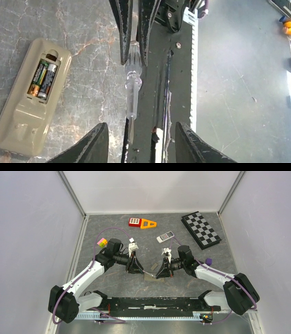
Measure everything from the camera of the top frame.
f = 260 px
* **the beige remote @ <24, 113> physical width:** 1.9 inches.
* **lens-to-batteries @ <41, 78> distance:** 11.4 inches.
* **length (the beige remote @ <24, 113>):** 5.1 inches.
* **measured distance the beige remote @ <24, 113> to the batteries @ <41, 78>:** 1.7 inches.
